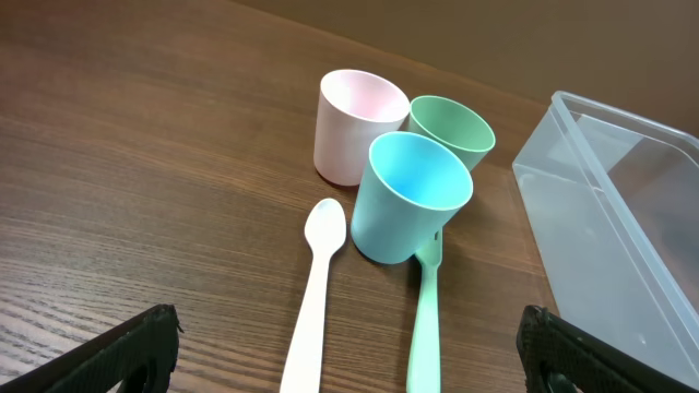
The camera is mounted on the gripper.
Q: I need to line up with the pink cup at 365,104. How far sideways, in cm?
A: Approximately 1.4 centimetres to the right.
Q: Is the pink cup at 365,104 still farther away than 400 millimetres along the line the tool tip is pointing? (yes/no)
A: No
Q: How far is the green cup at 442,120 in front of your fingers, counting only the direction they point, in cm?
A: 25.6 centimetres along the approach axis.
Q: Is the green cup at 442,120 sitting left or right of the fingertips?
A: Right, as far as I can tell.
